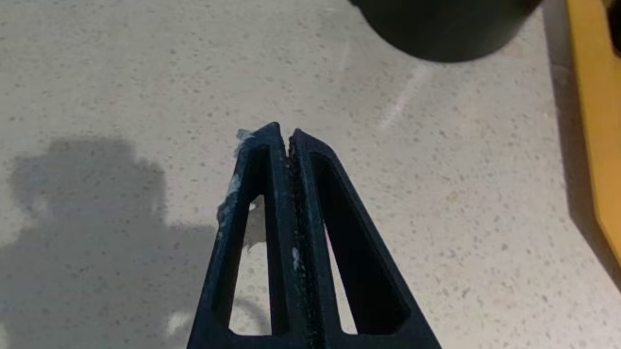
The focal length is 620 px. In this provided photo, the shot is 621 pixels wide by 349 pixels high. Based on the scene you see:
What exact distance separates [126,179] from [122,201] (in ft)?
0.050

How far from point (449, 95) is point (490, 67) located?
39mm

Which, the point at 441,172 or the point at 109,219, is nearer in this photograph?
the point at 109,219

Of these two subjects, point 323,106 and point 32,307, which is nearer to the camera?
point 32,307

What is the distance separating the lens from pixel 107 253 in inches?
15.36

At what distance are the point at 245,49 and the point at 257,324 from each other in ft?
0.636

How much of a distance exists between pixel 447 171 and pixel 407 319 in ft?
1.163

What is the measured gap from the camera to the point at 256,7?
0.452 metres

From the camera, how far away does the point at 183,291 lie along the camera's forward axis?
0.391m

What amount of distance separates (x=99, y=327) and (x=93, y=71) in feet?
0.585

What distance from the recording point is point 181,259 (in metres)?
0.395

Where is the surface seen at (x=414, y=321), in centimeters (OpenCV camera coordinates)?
(1.5, 2.1, 9.3)

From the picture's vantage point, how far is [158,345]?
1.250 feet

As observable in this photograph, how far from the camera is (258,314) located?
0.392m

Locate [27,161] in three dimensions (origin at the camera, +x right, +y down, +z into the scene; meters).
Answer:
(-0.194, -0.009, 0.398)

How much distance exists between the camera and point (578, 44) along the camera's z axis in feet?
1.462

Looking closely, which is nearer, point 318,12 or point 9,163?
point 9,163

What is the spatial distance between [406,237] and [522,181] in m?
0.092

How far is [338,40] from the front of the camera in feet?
1.489

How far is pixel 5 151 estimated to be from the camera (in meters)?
0.397

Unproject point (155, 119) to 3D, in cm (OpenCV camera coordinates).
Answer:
(-10.9, -3.9, 41.8)
